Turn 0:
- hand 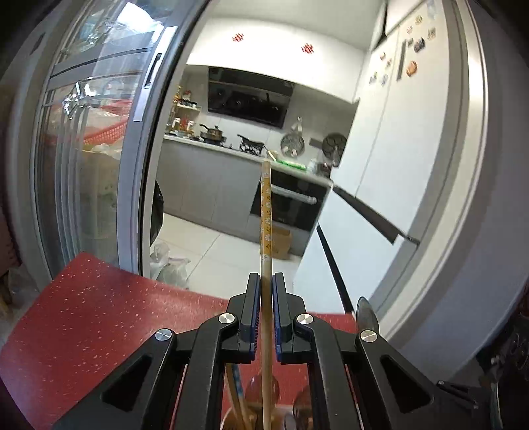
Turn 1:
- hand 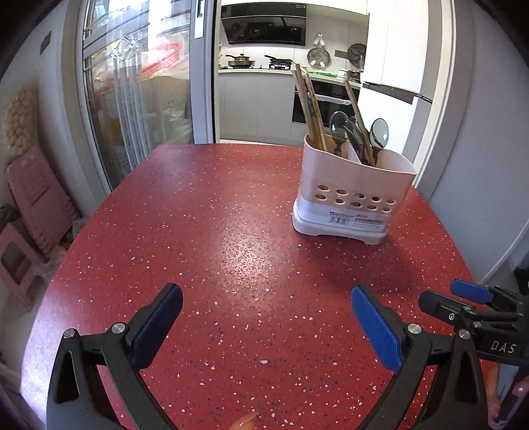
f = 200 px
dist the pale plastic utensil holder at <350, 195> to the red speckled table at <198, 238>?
~0.7 feet
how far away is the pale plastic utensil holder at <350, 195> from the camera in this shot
~0.8 feet
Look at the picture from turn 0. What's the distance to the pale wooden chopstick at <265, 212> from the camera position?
~0.5 feet
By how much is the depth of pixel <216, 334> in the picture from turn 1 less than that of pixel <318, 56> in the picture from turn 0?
3.9 feet
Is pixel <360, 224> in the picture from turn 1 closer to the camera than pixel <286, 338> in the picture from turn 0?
no
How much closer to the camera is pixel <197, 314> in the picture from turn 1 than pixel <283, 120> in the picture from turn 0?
5.9 feet
